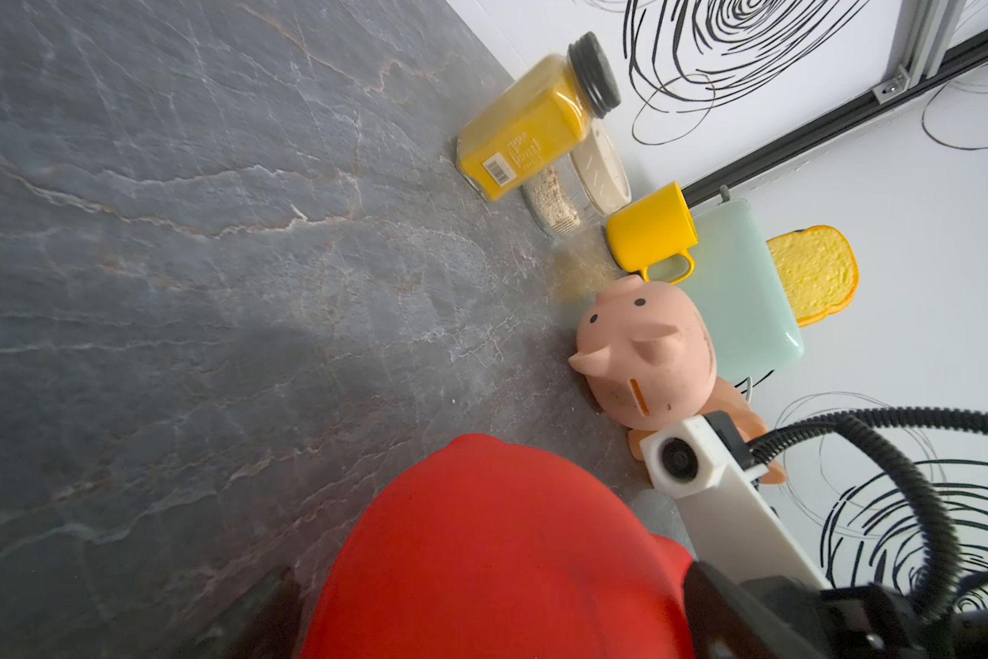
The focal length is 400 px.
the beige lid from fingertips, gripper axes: Right 8.6 centimeters; up 7.0 centimeters; forward 28.2 centimeters.
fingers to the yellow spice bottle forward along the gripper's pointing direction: 21.7 centimeters.
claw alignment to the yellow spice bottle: Right 2.8 centimeters; up 9.1 centimeters.
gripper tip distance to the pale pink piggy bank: 22.3 centimeters.
